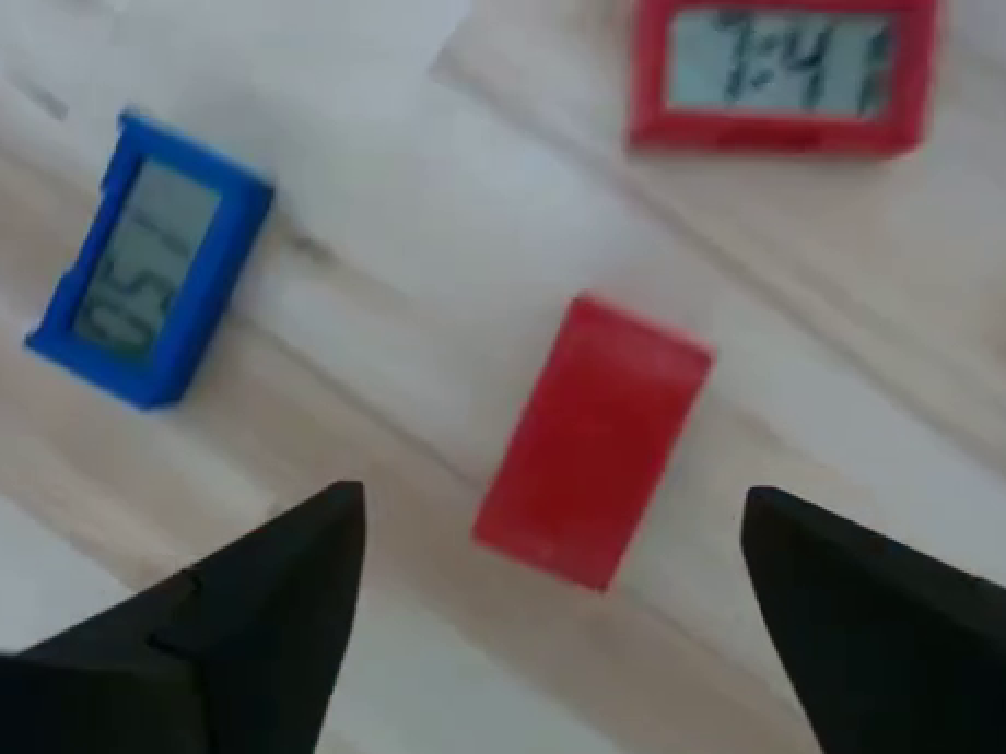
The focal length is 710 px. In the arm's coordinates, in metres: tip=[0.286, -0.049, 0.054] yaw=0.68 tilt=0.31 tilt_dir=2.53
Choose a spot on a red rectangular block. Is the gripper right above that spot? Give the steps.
Red rectangular block: at (593, 440)
Where the gripper would land: (557, 460)
Error right in the picture: about 0.008 m
Error up in the picture: about 0.005 m
Picture right, in the arm's axes = (cos(yaw), sin(yaw)) = (cos(0.68), sin(0.68)) = (0.778, 0.629)
Picture up, in the arm's axes = (-sin(yaw), cos(yaw)) = (-0.629, 0.778)
Move = error right * picture right + error up * picture up = 0.008 * (0.778, 0.629) + 0.005 * (-0.629, 0.778) = (0.003, 0.009) m
Target = tip + move = (0.286, -0.049) + (0.003, 0.009) = (0.289, -0.040) m
Length of the move = sqrt(0.003^2 + 0.009^2) = 0.009 m
Lined up (within 0.02 m)? 0.009 < 0.02, so yes
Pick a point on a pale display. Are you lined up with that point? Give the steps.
Pale display: at (151, 258)
Where the gripper would land: (557, 460)
Error right in the picture: about -0.093 m
Error up in the picture: about 0.047 m
Picture right, in the arm's axes = (cos(yaw), sin(yaw)) = (cos(0.68), sin(0.68)) = (0.778, 0.629)
Picture up, in the arm's axes = (-sin(yaw), cos(yaw)) = (-0.629, 0.778)
Move = error right * picture right + error up * picture up = -0.093 * (0.778, 0.629) + 0.047 * (-0.629, 0.778) = (-0.102, -0.022) m
Target = tip + move = (0.286, -0.049) + (-0.102, -0.022) = (0.184, -0.071) m
Length of the move = sqrt((-0.102)^2 + (-0.022)^2) = 0.104 m
Lined up (within 0.02 m)? 0.104 >= 0.02, so no
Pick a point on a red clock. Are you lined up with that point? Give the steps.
Red clock: at (786, 73)
Where the gripper would land: (557, 460)
Error right in the picture: about 0.049 m
Error up in the picture: about 0.086 m
Picture right, in the arm's axes = (cos(yaw), sin(yaw)) = (cos(0.68), sin(0.68)) = (0.778, 0.629)
Picture up, in the arm's axes = (-sin(yaw), cos(yaw)) = (-0.629, 0.778)
Move = error right * picture right + error up * picture up = 0.049 * (0.778, 0.629) + 0.086 * (-0.629, 0.778) = (-0.016, 0.098) m
Target = tip + move = (0.286, -0.049) + (-0.016, 0.098) = (0.270, 0.049) m
Length of the move = sqrt((-0.016)^2 + 0.098^2) = 0.099 m
Lined up (within 0.02 m)? 0.099 >= 0.02, so no
